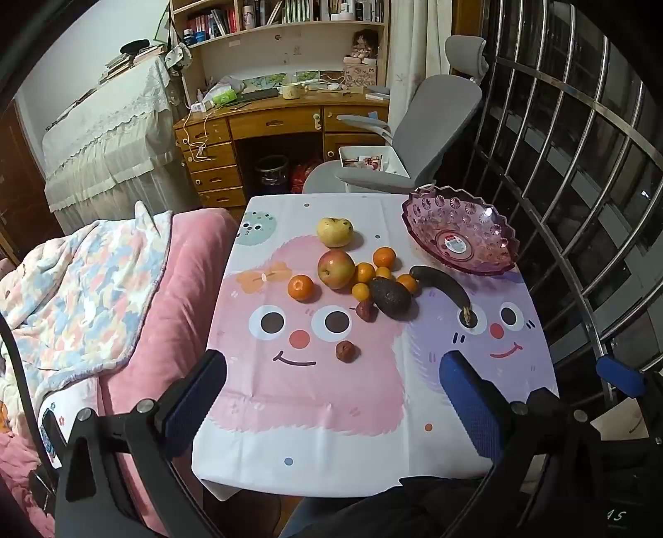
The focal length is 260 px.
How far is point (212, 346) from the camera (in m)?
0.41
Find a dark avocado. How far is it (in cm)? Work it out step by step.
Pixel: (390, 297)
Edge pixels: (370, 282), (409, 310)
Size in pixels = sqrt((409 - 370)^2 + (310 - 282)^2) = 48 px
True size ≈ 8.1 cm
Distance = focal length * true size / size in pixels = 260 * 8.1 / 48 = 43.9 cm
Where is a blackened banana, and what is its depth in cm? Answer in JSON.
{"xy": [443, 287], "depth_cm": 45.5}
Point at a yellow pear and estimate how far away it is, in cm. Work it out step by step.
Pixel: (335, 232)
Edge pixels: (316, 232), (354, 232)
Size in pixels = 354 - 316 = 38 px
True size ≈ 7.6 cm
Distance = focal length * true size / size in pixels = 260 * 7.6 / 38 = 52.0 cm
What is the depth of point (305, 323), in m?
0.44
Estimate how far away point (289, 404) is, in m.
0.36
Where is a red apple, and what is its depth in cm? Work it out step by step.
Pixel: (336, 268)
Edge pixels: (322, 255), (349, 282)
Size in pixels = sqrt((349 - 322)^2 + (282 - 255)^2) = 38 px
True size ≈ 6.9 cm
Distance = focal length * true size / size in pixels = 260 * 6.9 / 38 = 47.2 cm
